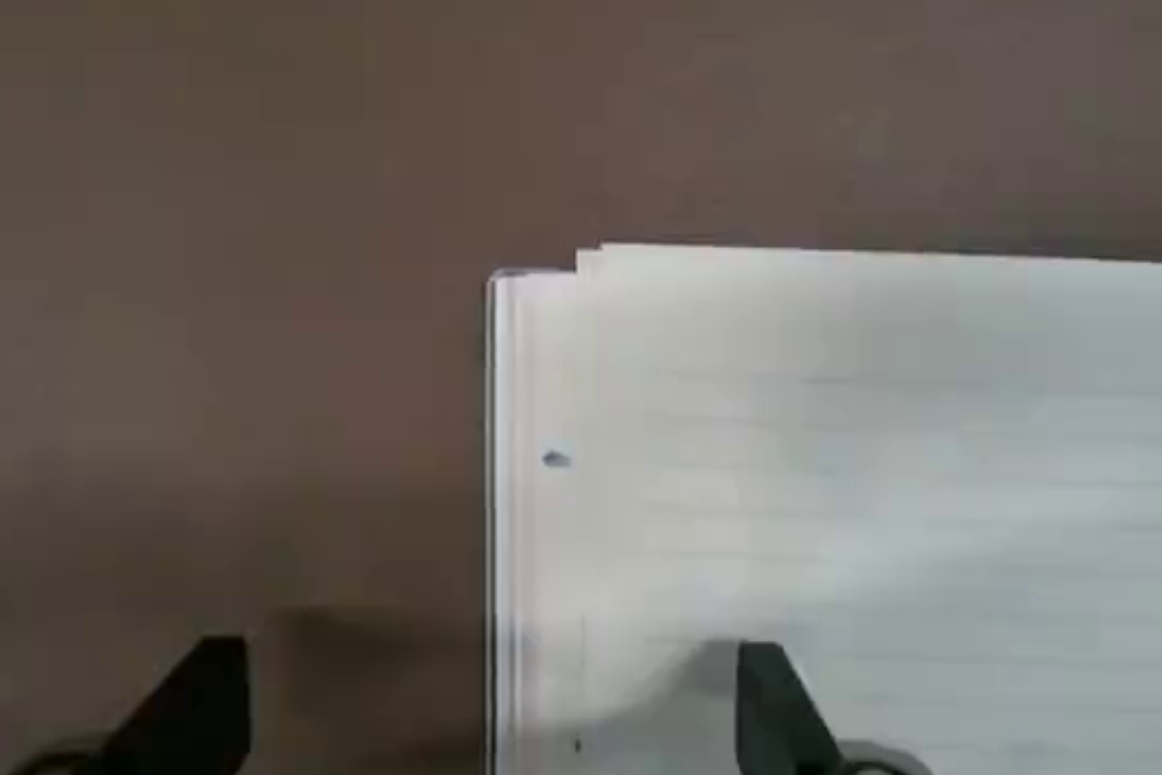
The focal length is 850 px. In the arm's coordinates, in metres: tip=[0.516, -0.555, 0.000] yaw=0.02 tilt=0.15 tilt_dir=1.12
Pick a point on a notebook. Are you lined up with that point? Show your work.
Notebook: pixel (944, 476)
Where the gripper would land: (497, 655)
Gap right in the image: about 0.082 m
Gap up in the image: about 0.032 m
Image right, in the arm's axes = (cos(yaw), sin(yaw)) = (cos(0.02), sin(0.02)) = (1.000, 0.020)
Image up, in the arm's axes = (-sin(yaw), cos(yaw)) = (-0.020, 1.000)
Move = gap right * image right + gap up * image up = 0.082 * (1.000, 0.020) + 0.032 * (-0.020, 1.000) = (0.081, 0.034) m
Target = tip + move = (0.516, -0.555) + (0.081, 0.034) = (0.597, -0.521) m
Length of the move = sqrt(0.081^2 + 0.034^2) = 0.088 m
Lined up (within 0.02 m)? 0.088 >= 0.02, so no
